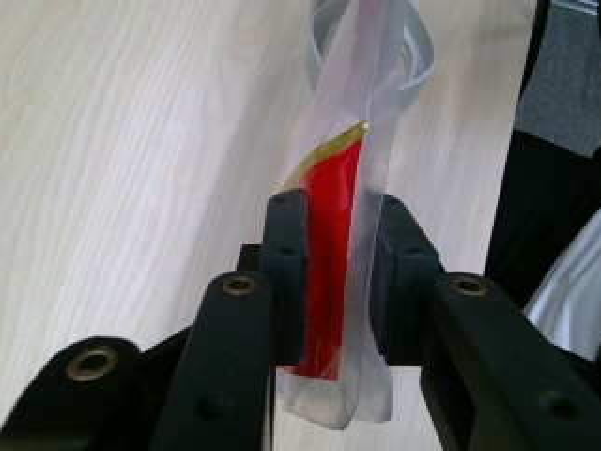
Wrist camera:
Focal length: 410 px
Q: How far is point [539, 288] from where the picture was taken?
A: approx. 0.375m
Q: How far is point [177, 164] from point [538, 241]?
A: approx. 0.357m
Q: Give me the depth of point [538, 241].
A: approx. 0.408m
Q: How far apart, point to point, are point [539, 288] and point [489, 141]?
A: approx. 0.146m
Q: What's the distance to point [489, 141] from the camera position?
A: approx. 0.354m
